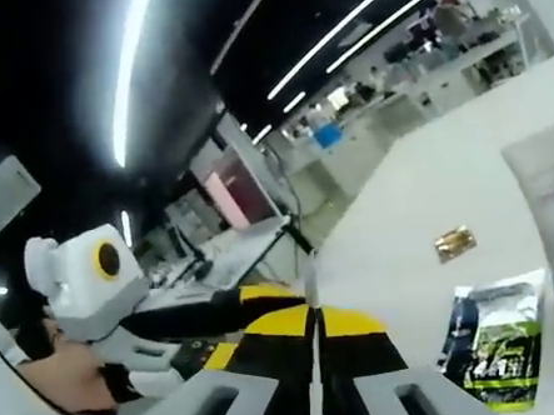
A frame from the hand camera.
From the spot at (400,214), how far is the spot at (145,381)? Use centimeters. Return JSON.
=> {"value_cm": 58.4}
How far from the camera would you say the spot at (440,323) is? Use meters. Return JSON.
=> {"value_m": 0.255}
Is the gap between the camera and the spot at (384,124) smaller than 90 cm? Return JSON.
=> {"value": false}
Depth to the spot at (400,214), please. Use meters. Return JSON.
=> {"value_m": 0.563}
